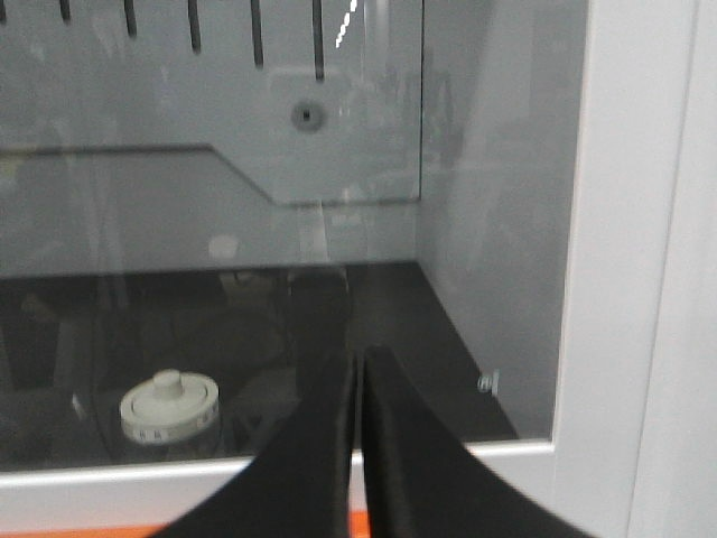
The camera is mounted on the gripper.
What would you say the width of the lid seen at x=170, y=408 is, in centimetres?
7.7 cm.
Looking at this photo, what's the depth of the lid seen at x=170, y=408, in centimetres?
45.2 cm.
